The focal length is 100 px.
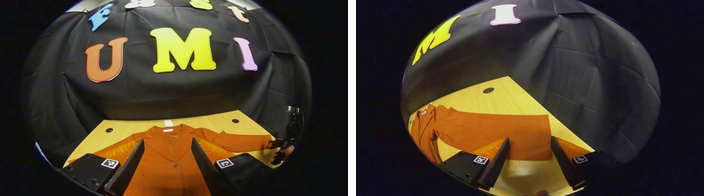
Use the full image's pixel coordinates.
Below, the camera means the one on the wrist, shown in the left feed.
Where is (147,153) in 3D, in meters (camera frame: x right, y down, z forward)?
(-0.115, 0.274, 0.359)

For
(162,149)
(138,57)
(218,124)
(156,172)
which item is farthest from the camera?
(218,124)

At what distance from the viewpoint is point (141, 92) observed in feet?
1.759

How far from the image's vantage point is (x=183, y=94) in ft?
1.865

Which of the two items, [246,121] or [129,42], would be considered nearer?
[129,42]

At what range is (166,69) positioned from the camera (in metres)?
0.502

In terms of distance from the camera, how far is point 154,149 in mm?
382

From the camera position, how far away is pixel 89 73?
1.444 ft

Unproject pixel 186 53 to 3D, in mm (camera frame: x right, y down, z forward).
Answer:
(68, -269, 479)

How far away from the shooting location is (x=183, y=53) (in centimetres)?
47.7

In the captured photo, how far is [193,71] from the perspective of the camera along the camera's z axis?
52.0cm

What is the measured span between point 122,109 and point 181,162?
50.2cm

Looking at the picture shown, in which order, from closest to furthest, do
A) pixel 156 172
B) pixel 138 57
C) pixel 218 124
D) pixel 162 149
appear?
pixel 156 172
pixel 162 149
pixel 138 57
pixel 218 124

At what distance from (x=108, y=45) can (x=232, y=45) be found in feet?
2.521

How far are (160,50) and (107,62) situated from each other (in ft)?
1.060

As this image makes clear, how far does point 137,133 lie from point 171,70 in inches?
17.56

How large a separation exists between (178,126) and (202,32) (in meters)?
0.665

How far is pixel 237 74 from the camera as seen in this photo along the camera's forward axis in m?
0.538

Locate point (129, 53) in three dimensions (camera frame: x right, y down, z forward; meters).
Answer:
(-0.242, -0.284, 0.452)

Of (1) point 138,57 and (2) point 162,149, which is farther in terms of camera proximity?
(1) point 138,57

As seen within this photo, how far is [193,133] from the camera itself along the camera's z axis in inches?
19.40

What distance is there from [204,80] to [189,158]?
44.6 centimetres

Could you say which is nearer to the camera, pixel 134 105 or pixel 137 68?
pixel 137 68
